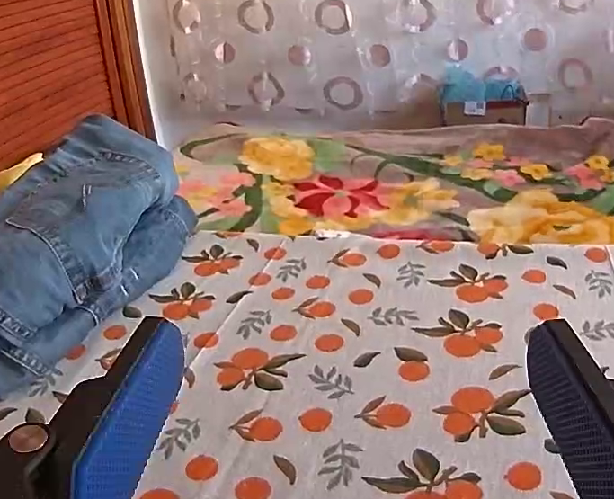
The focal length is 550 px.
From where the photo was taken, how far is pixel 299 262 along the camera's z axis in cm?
39.3

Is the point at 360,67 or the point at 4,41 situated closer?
the point at 4,41

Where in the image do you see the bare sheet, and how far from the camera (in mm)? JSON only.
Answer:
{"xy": [405, 468], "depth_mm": 226}

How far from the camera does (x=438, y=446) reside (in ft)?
0.771

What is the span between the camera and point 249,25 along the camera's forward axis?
196.5cm

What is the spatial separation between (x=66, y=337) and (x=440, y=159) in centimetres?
114.9

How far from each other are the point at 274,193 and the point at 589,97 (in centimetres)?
126.7

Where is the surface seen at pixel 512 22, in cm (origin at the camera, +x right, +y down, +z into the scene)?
(71.4, -78.5, 173.8)

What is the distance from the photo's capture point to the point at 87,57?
116.8 cm

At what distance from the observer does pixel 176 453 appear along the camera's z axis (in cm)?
24.9

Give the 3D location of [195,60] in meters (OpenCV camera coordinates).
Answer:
(-0.449, -0.731, 2.085)

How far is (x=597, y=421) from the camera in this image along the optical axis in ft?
0.262

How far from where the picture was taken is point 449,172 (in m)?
1.253

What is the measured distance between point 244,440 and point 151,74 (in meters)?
2.158

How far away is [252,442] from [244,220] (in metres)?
0.909

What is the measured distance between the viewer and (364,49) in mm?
1908

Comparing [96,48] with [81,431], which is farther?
[96,48]

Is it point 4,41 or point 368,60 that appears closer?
point 4,41
